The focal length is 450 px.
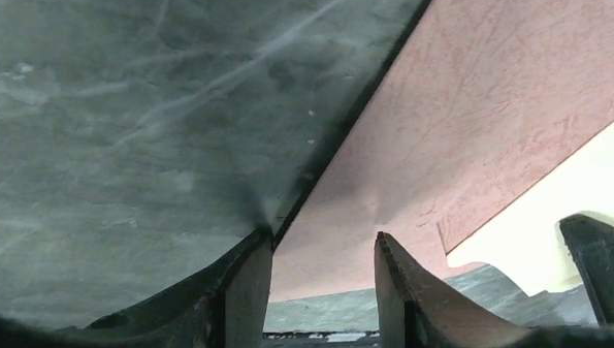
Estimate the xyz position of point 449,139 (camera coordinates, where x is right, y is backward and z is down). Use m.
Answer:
(0.042, -0.129, -0.010)

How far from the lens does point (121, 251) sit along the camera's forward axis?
0.456 ft

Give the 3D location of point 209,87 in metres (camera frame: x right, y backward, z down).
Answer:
(-0.020, -0.096, -0.018)

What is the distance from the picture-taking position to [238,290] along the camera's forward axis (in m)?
0.10

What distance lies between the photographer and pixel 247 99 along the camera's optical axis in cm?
10.1

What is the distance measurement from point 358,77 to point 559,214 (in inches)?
5.59

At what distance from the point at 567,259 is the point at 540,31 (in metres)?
0.17

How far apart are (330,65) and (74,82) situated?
51mm

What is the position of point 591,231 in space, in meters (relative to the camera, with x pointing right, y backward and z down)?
(0.128, -0.189, 0.026)

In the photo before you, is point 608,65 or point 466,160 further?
point 466,160

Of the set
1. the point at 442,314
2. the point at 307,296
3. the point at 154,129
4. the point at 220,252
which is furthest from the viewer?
the point at 307,296

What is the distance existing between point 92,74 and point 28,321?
0.384ft

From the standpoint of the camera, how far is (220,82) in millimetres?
96

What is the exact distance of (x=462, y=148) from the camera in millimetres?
134

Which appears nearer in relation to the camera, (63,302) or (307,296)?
(63,302)

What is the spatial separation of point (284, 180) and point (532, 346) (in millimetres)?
100

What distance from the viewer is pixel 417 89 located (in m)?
0.11

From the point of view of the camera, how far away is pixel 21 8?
75 mm

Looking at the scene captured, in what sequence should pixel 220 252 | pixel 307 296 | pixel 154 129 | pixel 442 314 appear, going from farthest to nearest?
1. pixel 307 296
2. pixel 220 252
3. pixel 154 129
4. pixel 442 314

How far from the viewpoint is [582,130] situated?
0.14m

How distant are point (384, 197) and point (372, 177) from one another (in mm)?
14

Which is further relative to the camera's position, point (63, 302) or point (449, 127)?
point (63, 302)

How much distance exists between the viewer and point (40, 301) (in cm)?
15.1
